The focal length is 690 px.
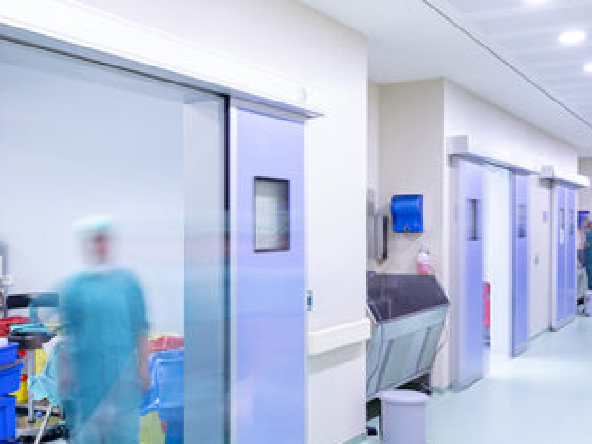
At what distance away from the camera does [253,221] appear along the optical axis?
10.1 feet

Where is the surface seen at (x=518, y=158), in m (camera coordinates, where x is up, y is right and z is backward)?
(0.63, 2.21, -7.01)

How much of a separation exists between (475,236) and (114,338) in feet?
17.3

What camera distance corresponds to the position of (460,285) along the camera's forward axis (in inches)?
221

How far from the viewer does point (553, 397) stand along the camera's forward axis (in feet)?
17.8

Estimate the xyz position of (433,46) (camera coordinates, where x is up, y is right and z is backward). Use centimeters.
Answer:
(114, 89, -458)

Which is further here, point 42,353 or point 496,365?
point 496,365

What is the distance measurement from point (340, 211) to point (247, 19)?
4.07 feet

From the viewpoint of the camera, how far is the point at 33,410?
8.50 ft

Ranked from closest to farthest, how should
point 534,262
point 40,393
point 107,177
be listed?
1. point 107,177
2. point 40,393
3. point 534,262

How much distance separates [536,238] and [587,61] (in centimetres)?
333

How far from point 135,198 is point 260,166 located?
2008 mm

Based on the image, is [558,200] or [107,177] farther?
[558,200]

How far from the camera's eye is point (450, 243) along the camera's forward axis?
554cm

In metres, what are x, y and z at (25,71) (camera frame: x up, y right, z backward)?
(0.24, -0.43, -1.07)

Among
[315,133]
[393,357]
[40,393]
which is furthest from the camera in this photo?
[393,357]

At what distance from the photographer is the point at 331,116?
390 cm

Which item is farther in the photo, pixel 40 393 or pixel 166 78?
pixel 166 78

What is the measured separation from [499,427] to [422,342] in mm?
785

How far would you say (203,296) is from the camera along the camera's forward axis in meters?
2.62

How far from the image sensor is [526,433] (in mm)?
4467

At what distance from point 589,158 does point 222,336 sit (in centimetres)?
1086

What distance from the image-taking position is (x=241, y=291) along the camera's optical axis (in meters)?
2.99
